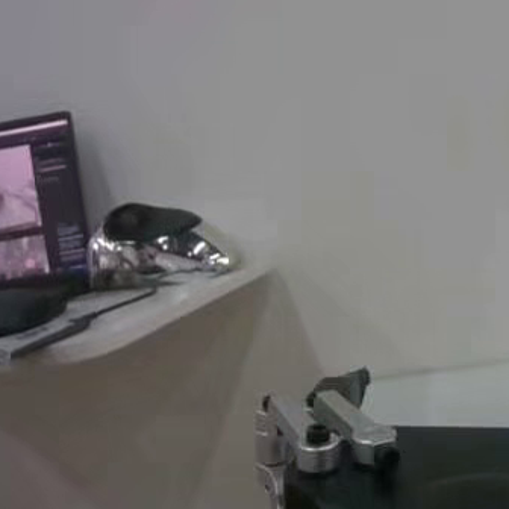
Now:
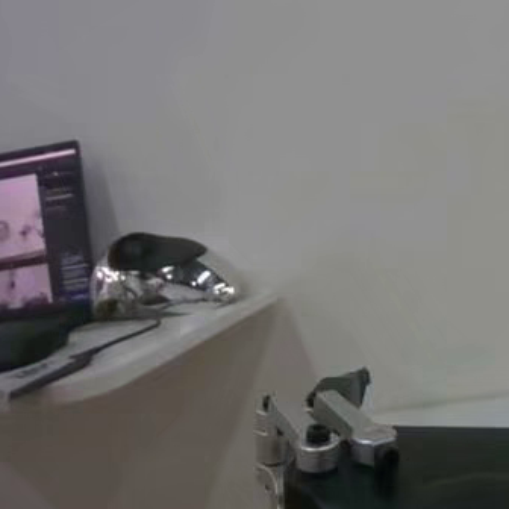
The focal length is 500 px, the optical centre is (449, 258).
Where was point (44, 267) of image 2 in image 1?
[40, 238]
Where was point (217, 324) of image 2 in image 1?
[212, 292]
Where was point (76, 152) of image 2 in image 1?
[68, 123]
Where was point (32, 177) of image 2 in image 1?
[25, 148]
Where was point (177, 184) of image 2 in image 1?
[171, 154]
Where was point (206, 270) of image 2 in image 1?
[201, 241]
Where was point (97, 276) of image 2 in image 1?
[93, 247]
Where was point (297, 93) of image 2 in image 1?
[290, 62]
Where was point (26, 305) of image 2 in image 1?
[23, 275]
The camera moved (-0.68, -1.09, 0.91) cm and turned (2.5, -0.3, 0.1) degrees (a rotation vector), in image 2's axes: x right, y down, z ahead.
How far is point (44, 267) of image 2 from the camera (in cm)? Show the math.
Match in image 1: (40, 238)
Lens distortion: too large to triangulate
Estimated depth ≈ 73.3 cm
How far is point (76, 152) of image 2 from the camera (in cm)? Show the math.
Match in image 1: (68, 123)
Lens distortion: too large to triangulate
Estimated depth ≈ 73.0 cm
